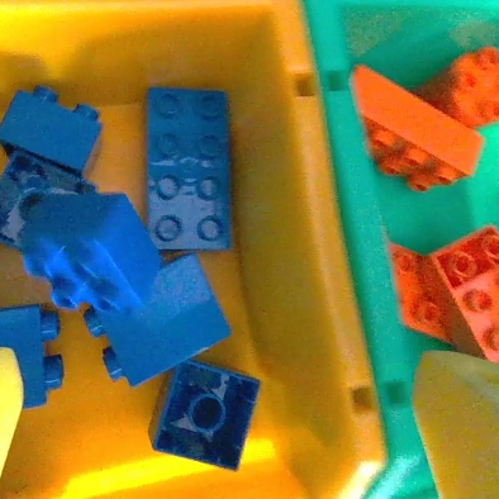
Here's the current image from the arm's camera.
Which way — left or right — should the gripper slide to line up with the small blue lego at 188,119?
left
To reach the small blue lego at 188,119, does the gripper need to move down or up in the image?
up
